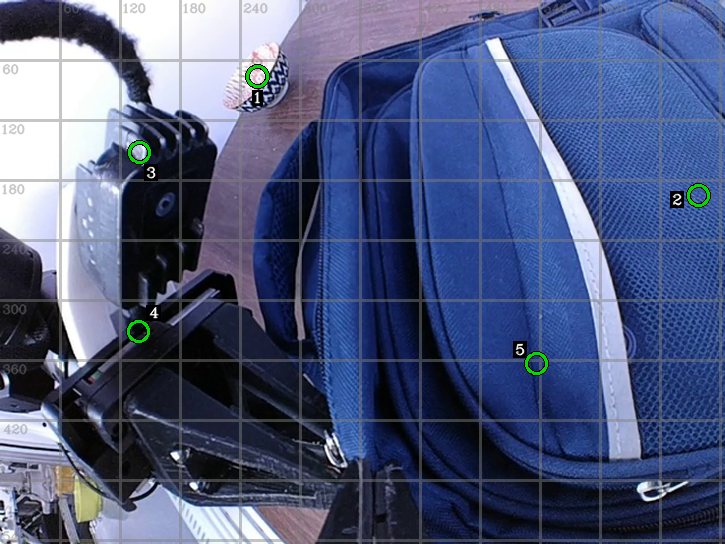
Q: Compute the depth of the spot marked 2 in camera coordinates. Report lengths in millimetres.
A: Approx. 102 millimetres.
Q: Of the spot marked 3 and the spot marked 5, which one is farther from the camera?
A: The spot marked 5.
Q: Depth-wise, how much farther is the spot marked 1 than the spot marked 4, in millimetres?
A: Approx. 358 millimetres.
